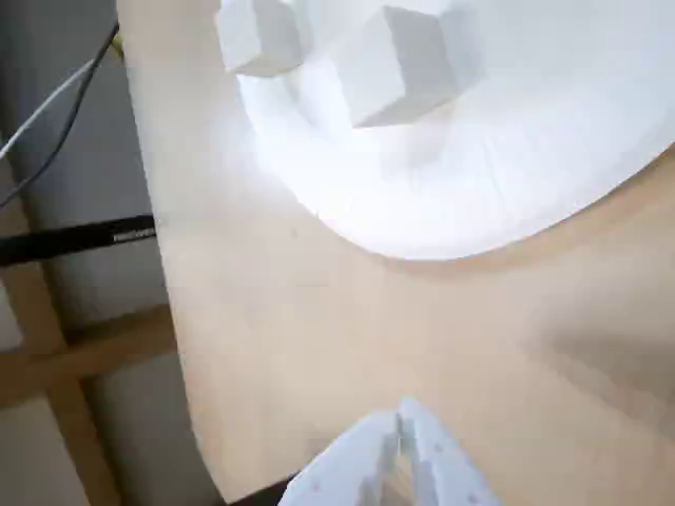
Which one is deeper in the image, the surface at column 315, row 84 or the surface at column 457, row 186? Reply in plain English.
Checking the surface at column 457, row 186 against the surface at column 315, row 84, the farther from the camera turns out to be the surface at column 315, row 84.
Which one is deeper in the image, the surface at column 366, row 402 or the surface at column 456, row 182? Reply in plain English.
Checking the surface at column 456, row 182 against the surface at column 366, row 402, the farther from the camera turns out to be the surface at column 366, row 402.
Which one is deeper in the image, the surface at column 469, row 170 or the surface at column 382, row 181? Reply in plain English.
Checking the surface at column 382, row 181 against the surface at column 469, row 170, the farther from the camera turns out to be the surface at column 382, row 181.
